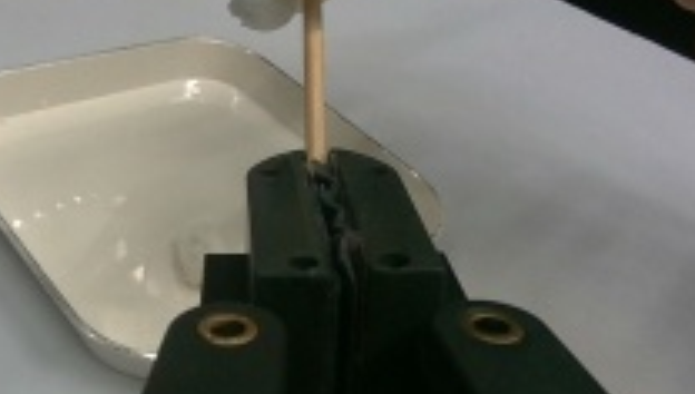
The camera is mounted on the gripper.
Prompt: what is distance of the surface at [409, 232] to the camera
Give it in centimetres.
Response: 8.7 cm

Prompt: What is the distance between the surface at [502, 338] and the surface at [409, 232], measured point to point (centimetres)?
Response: 1.8 cm

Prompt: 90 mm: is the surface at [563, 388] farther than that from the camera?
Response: no

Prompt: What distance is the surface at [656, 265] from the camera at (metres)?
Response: 0.325 m

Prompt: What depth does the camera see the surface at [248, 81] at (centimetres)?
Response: 33.1 cm

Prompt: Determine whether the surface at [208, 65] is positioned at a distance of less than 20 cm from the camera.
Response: no

